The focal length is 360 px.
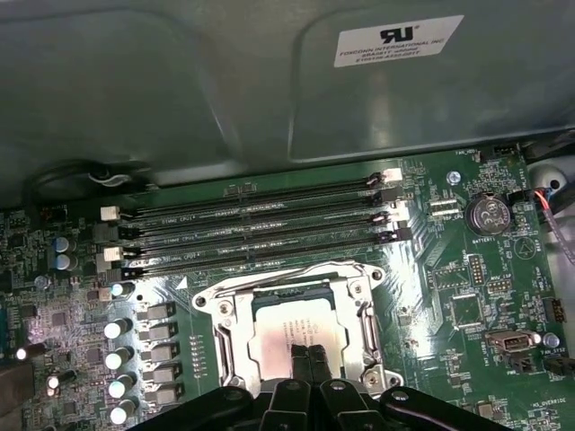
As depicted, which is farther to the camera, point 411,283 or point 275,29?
point 411,283

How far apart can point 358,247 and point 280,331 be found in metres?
0.06

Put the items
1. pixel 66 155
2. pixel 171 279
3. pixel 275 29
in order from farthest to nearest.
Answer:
pixel 171 279 > pixel 66 155 > pixel 275 29

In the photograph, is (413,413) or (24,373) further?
(24,373)

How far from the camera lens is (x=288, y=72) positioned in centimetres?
10.1

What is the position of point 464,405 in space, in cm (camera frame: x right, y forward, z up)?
(9.2, 18.4, -9.7)

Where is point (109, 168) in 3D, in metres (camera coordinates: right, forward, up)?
(-0.084, 0.166, 0.024)

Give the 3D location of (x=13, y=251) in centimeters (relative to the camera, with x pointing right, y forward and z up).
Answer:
(-14.8, 18.8, -1.7)

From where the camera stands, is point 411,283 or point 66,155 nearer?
point 66,155

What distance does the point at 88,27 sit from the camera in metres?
0.07

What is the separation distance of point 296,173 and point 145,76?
0.11 m

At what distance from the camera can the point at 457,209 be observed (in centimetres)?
19.7

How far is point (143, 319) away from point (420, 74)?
6.65 inches

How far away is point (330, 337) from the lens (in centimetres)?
17.9

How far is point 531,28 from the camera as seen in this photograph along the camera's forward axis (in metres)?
0.09

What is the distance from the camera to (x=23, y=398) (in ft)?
0.57

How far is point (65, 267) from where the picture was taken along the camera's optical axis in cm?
18.0

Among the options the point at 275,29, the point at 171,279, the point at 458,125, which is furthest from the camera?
the point at 171,279

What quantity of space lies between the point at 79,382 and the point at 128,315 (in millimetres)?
41

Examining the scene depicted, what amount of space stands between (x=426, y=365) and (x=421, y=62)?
152mm

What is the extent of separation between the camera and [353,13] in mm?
79

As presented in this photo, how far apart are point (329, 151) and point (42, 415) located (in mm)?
199

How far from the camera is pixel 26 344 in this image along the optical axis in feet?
0.60
